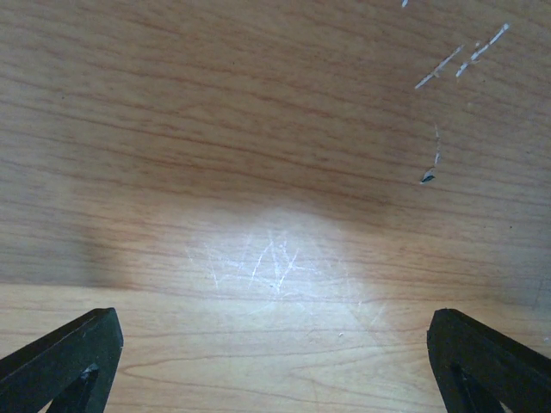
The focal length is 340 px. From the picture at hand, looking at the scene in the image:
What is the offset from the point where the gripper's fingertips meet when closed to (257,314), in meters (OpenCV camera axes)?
(-0.006, 0.004, 0.027)

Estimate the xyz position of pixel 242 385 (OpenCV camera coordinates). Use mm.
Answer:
(-12, 71, 134)

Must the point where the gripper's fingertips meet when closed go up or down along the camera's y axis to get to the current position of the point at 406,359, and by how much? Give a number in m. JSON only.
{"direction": "down", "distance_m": 0.031}

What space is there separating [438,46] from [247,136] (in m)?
0.06

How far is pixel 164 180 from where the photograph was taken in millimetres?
99

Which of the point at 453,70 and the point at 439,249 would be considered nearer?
the point at 453,70

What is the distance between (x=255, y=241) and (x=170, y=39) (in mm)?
63

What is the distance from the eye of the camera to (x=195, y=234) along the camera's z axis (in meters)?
0.11

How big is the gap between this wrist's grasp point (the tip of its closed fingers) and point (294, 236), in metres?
0.03

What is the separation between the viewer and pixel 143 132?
9.3cm

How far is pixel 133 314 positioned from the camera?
0.373 ft

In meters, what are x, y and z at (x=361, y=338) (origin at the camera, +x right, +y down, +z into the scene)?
(0.036, 0.052, 0.135)

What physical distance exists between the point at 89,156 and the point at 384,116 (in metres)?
0.09

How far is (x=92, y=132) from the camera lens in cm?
9.1

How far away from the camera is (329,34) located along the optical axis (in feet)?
0.30

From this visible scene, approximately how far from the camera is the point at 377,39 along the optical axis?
0.09m

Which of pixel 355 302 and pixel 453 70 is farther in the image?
pixel 355 302

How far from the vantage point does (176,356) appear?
12.3 cm

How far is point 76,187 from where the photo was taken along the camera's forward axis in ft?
0.31

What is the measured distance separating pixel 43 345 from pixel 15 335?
0.06 m

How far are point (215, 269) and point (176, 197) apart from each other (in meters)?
0.03

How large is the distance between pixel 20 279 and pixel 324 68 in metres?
0.11

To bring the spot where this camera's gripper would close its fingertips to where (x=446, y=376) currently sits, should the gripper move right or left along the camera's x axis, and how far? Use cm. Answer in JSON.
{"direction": "right", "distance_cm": 4.4}

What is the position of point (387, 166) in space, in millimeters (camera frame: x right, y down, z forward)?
(38, -14, 109)
